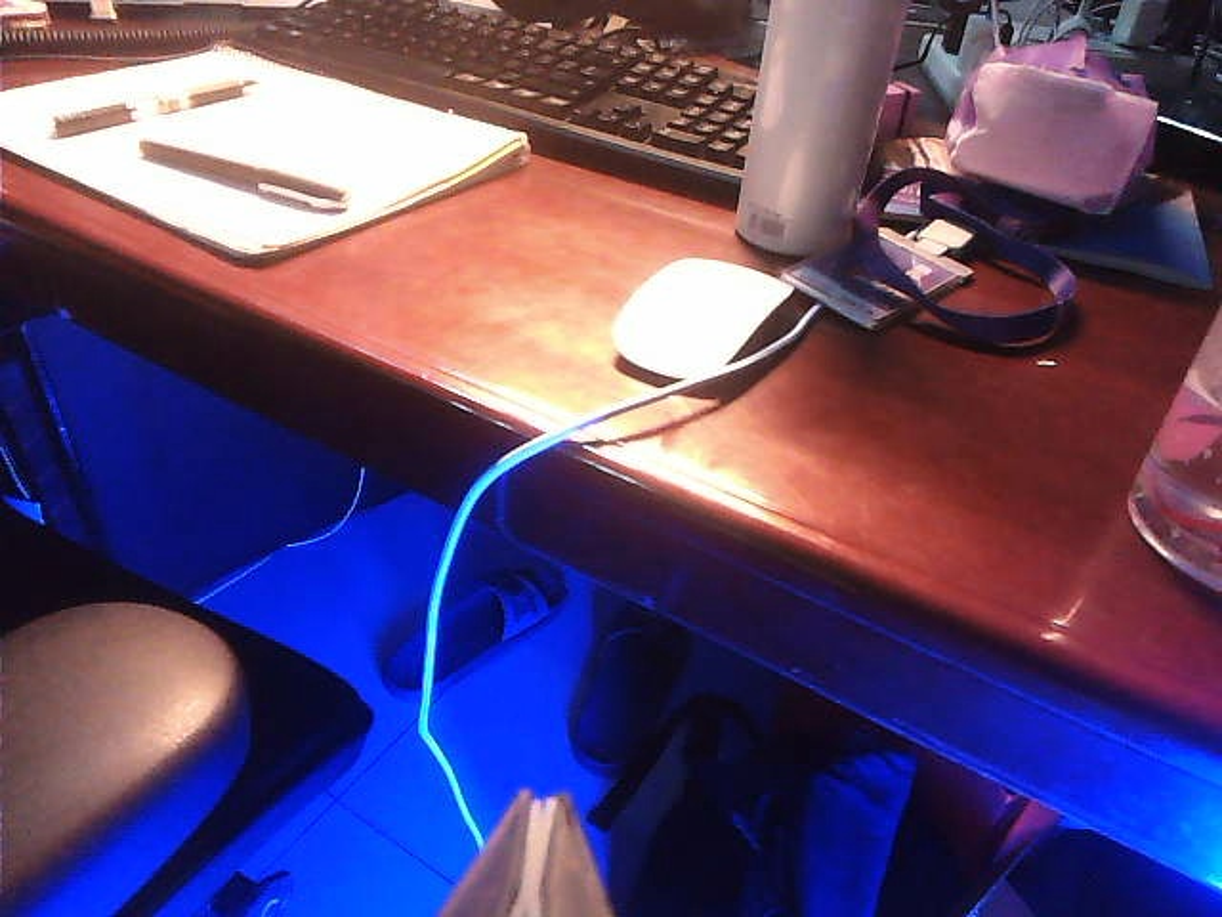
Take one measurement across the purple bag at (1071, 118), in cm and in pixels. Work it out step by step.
Physical size ≈ 10.9 cm
Edge pixels: (965, 85), (1152, 144)
Size in the image = √((1152 − 965)² + (144 − 85)²) = 196 px
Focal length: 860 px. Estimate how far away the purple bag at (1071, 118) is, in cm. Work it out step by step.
Distance = focal length × physical size ÷ size in the image = 860 × 10.9 ÷ 196 = 47.8 cm
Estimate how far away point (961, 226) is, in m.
0.509
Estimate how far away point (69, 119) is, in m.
0.517
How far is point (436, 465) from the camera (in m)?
0.371
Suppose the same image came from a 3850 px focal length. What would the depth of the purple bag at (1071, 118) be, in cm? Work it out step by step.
Distance = focal length × physical size ÷ size in the image = 3850 × 10.9 ÷ 196 = 214.1 cm
